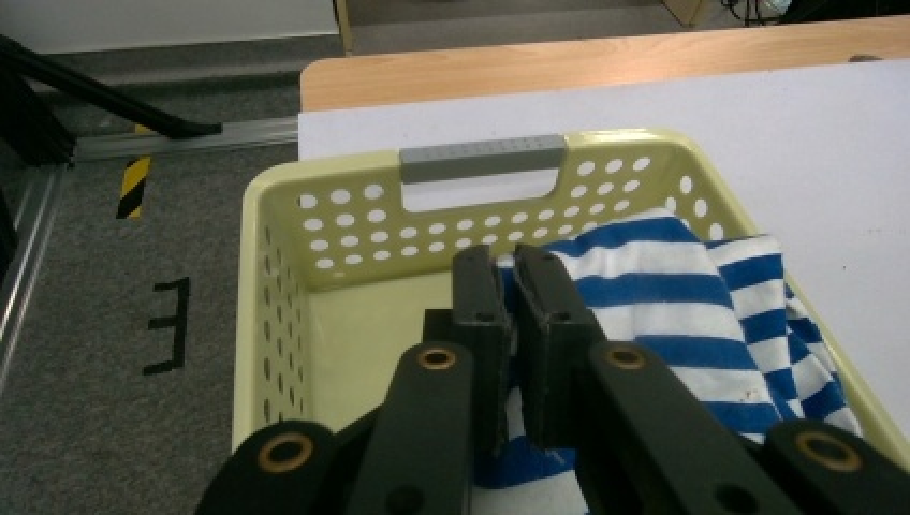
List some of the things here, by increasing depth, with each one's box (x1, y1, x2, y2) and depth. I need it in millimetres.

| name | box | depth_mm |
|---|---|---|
| blue white striped cloth | [474, 210, 861, 515] | 131 |
| yellow plastic laundry basket | [234, 129, 910, 468] | 257 |

